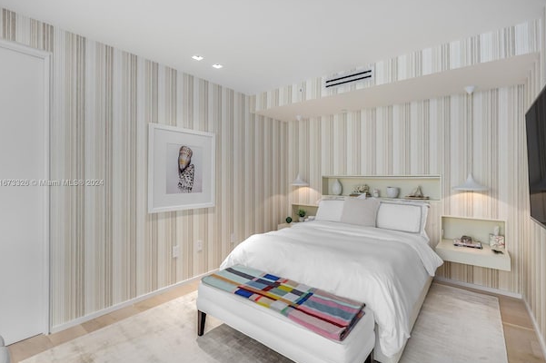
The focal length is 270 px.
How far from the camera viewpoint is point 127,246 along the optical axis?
2.87m

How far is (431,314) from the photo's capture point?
8.55ft

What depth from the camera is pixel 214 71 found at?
10.8 feet

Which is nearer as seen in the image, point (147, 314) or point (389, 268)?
point (389, 268)

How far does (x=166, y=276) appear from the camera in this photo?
10.5ft

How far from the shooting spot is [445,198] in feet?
11.3

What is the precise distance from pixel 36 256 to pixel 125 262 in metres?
0.73

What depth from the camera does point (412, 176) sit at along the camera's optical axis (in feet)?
12.1

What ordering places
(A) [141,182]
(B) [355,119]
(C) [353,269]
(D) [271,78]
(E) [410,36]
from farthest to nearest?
(B) [355,119] → (D) [271,78] → (A) [141,182] → (E) [410,36] → (C) [353,269]

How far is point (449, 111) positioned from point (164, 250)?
3.85 m

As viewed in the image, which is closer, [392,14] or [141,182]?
[392,14]

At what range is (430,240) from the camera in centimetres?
349

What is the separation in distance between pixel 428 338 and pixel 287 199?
3.08m

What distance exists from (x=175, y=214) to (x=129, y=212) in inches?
20.9

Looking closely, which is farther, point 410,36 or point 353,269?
point 410,36

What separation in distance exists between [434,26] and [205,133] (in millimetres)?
2650

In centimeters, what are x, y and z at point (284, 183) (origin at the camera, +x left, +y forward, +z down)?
(-21, 490, 4)

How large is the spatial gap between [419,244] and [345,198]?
1501 mm

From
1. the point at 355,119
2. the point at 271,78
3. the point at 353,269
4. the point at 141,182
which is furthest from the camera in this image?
the point at 355,119

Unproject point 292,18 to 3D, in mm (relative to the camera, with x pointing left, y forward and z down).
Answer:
(-155, 2209, -1310)

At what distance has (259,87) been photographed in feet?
12.6

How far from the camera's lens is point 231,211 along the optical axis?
156 inches

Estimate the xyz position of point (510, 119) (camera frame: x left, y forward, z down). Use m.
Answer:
(-2.66, 3.03, -0.70)
